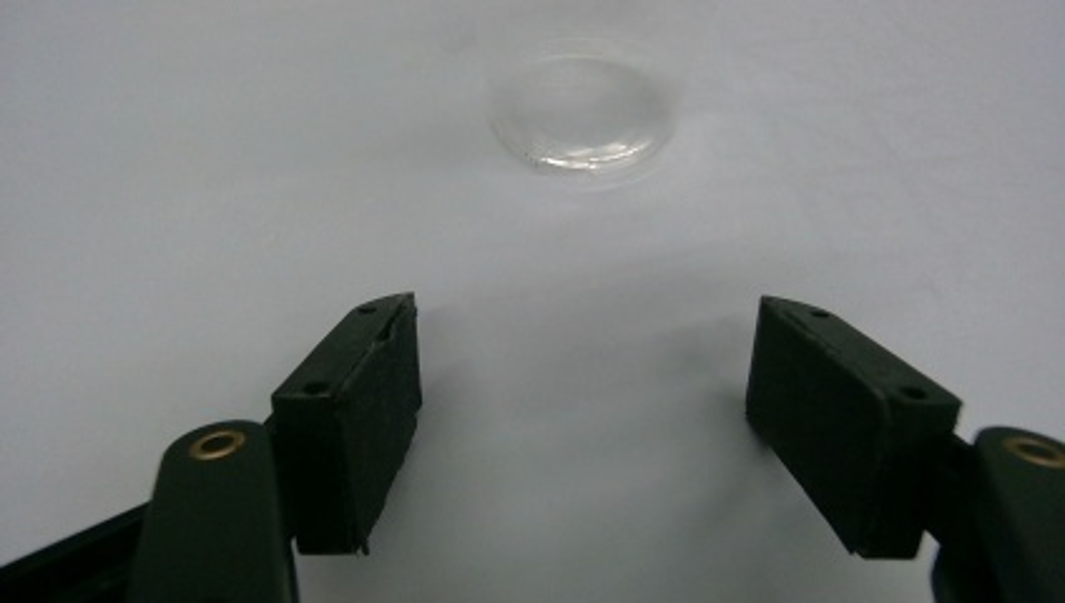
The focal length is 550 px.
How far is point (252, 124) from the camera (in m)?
0.157
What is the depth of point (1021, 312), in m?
0.127
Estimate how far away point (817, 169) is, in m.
0.148
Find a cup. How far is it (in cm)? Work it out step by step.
Position in the image: (586, 56)
Endpoints: (488, 86), (681, 86)
Size in the image = 681 − 488 = 193 px
Actual size ≈ 5.6 cm
Distance = focal length × actual size / size in the image = 550 × 5.6 / 193 = 16.0 cm
